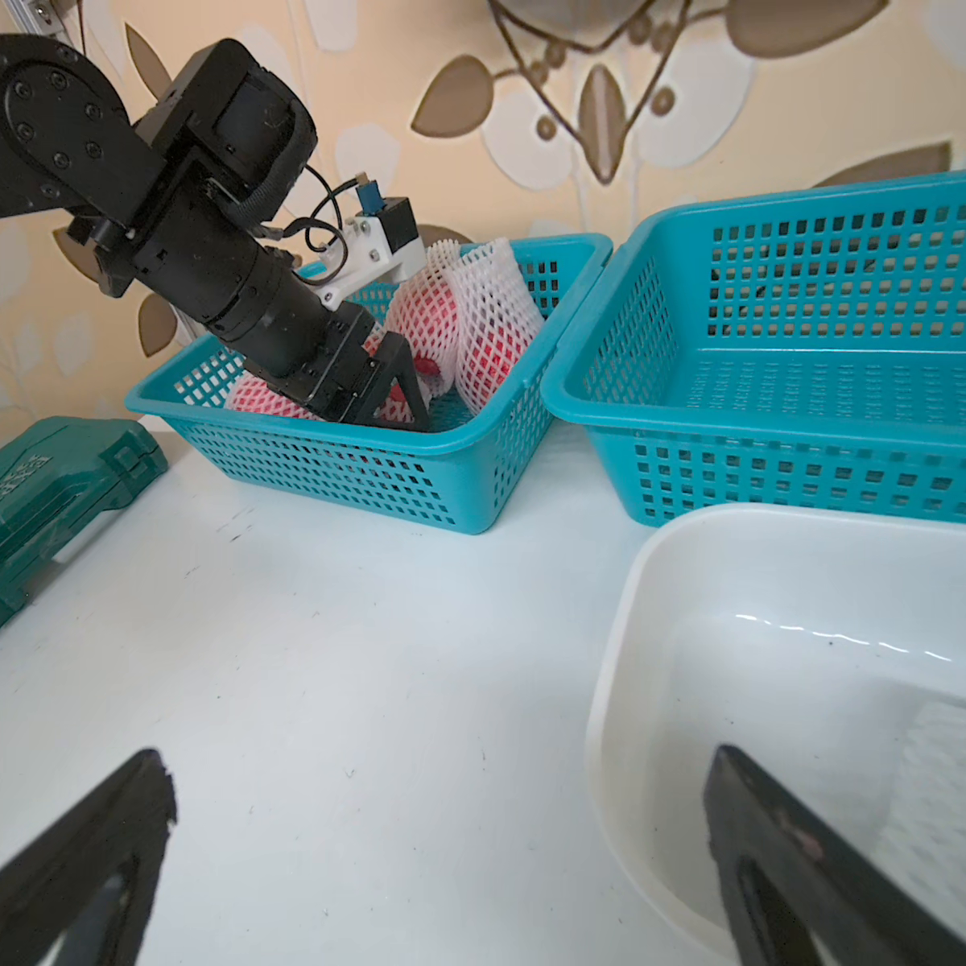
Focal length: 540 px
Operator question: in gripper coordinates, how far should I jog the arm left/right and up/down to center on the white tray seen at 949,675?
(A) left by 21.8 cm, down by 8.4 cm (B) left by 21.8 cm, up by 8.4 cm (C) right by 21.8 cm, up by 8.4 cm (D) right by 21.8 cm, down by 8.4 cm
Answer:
D
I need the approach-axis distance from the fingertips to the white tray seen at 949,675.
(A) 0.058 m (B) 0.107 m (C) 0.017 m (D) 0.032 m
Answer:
B
